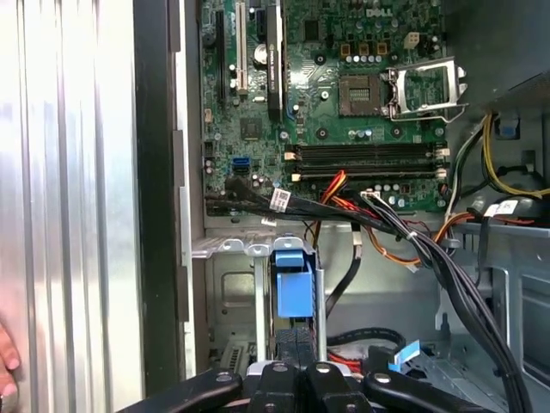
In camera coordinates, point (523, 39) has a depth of 0.24 metres.
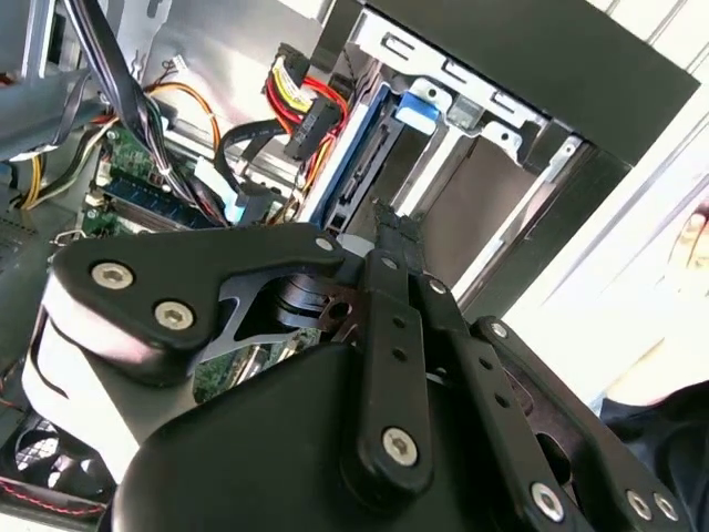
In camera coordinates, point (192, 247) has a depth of 0.09 metres.
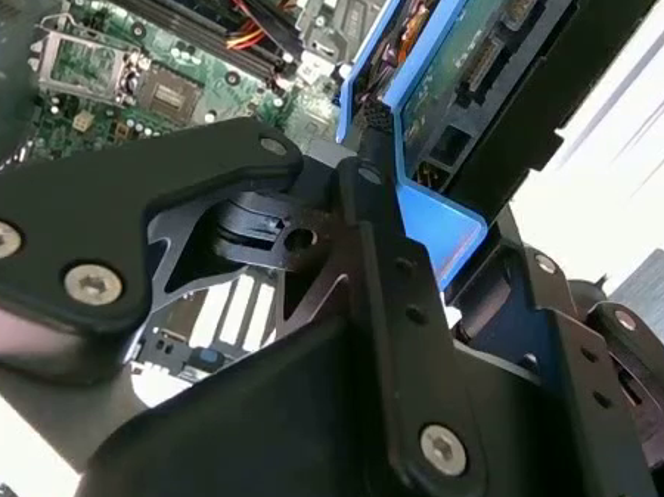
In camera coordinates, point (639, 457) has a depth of 0.07 metres.
